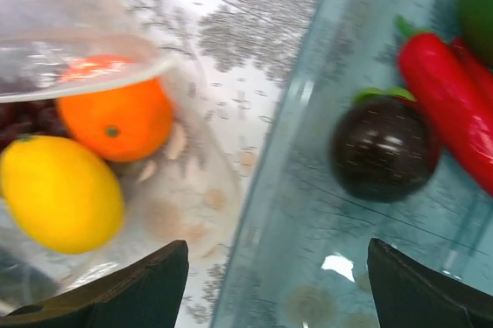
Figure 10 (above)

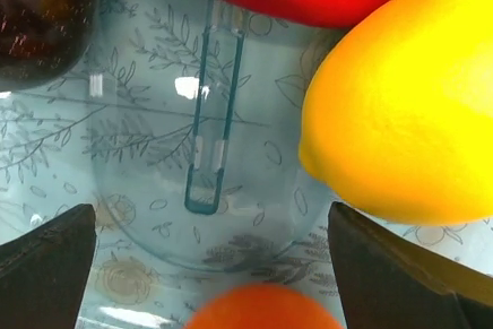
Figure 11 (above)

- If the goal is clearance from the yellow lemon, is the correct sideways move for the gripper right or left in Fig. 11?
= left
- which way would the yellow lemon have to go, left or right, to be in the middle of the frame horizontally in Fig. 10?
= right
